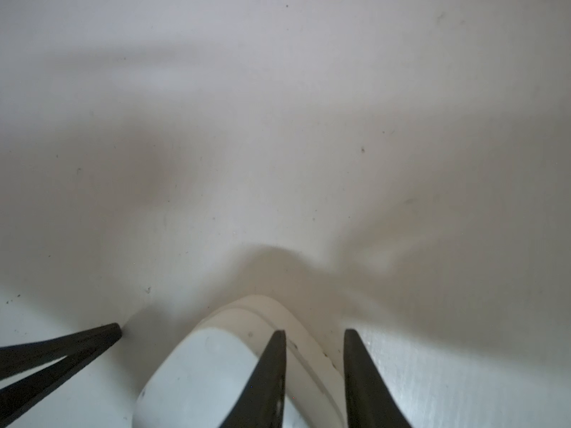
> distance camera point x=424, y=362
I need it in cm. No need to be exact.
Estimated at 11 cm.
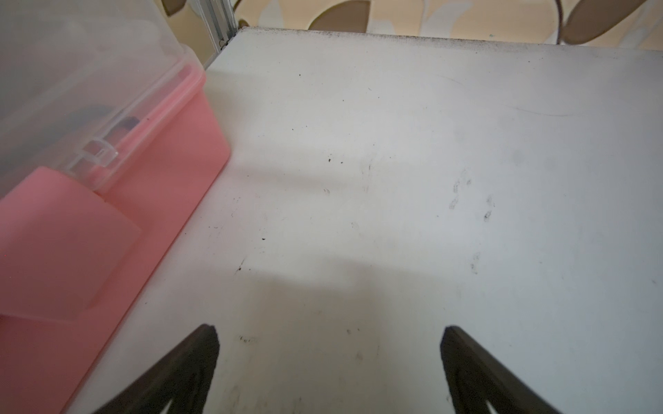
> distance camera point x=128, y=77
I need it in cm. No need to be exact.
Estimated at 12 cm.
